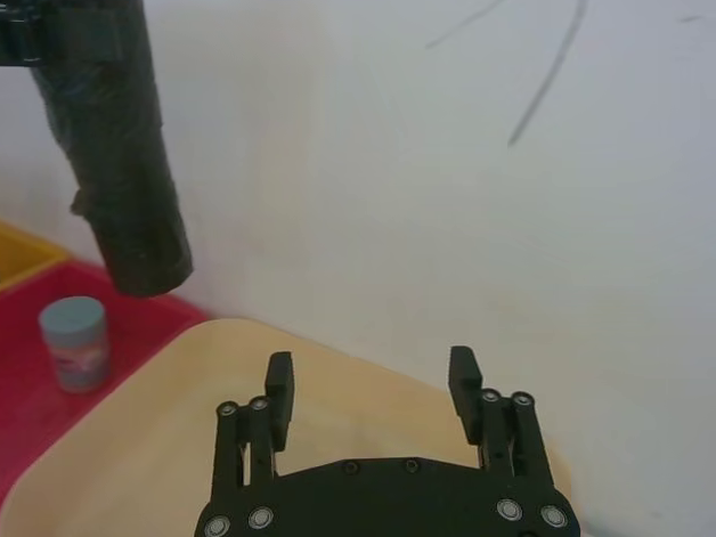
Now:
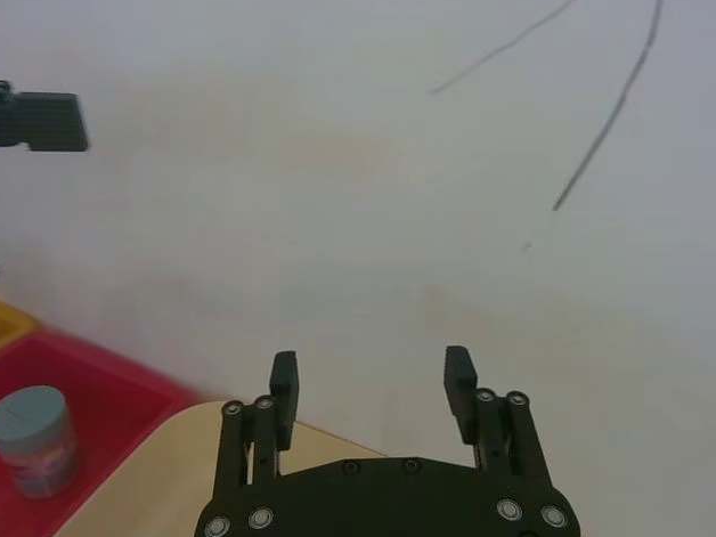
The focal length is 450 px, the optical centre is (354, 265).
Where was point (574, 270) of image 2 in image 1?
[525, 193]
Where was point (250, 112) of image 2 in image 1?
[277, 63]
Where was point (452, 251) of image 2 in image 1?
[433, 179]
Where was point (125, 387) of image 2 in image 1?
[150, 306]
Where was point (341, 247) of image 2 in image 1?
[345, 178]
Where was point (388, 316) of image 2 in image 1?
[380, 236]
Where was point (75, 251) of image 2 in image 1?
hidden
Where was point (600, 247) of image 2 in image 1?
[545, 173]
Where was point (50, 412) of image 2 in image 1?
[92, 316]
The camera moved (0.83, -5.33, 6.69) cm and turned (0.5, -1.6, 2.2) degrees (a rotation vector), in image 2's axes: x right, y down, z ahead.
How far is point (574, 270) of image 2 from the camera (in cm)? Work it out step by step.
Match in image 1: (525, 193)
Lens distortion: small
With the camera's turn undone = (525, 193) rotated by (-0.5, 1.6, -2.2) degrees = (536, 189)
Shift in y = 189 - 270 = -81 px
Pixels from centre = 189 - 265 = -76 px
Depth = (focal length × move down - pixels from centre × move ahead) / shift = (450 × (-5.33) - (-76) × 6.69) / (-81) = (-2398.5 - (-508.44)) / (-81) = -1890.06 / (-81) = 23.3 cm
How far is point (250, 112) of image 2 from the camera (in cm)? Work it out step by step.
Match in image 1: (277, 63)
Lens distortion: small
With the camera's turn undone = (277, 63) rotated by (-0.5, 1.6, -2.2) degrees = (283, 71)
Shift in y = 71 - 112 = -41 px
Pixels from centre = 71 - 265 = -194 px
Depth = (focal length × move down - pixels from centre × move ahead) / shift = (450 × (-5.33) - (-194) × 6.69) / (-41) = (-2398.5 - (-1297.86)) / (-41) = -1100.64 / (-41) = 26.8 cm
